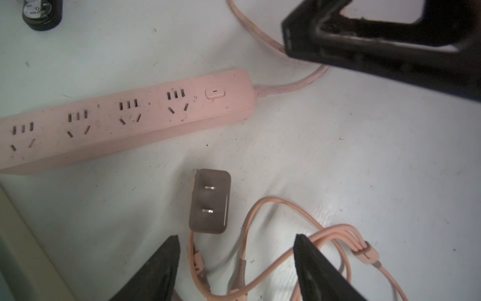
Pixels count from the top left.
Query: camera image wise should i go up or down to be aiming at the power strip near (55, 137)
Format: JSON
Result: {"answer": "up"}
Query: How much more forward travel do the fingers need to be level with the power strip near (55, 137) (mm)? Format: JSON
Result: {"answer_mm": 68}
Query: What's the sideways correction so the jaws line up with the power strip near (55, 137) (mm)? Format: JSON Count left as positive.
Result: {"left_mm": 153}
